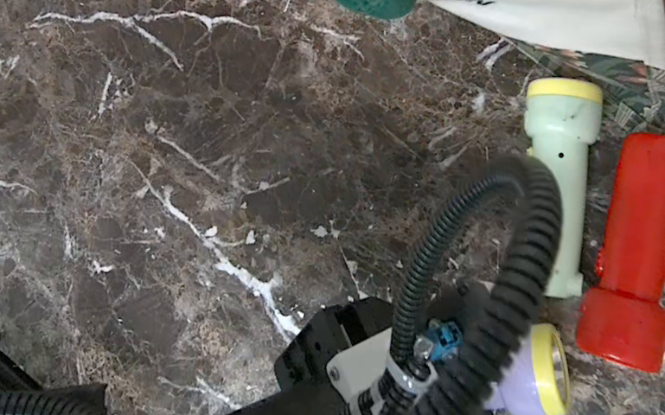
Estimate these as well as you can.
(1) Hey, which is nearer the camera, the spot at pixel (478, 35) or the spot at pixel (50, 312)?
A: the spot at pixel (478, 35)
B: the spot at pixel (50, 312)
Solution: A
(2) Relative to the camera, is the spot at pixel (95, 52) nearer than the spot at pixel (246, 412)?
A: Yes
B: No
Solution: B
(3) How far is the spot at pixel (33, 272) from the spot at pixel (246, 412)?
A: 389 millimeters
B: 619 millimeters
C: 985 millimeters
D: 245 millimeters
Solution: A
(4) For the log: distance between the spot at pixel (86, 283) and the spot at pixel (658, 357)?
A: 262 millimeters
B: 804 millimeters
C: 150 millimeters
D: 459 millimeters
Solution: D
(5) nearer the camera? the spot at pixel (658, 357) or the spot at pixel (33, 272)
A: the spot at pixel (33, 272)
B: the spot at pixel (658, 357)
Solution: B
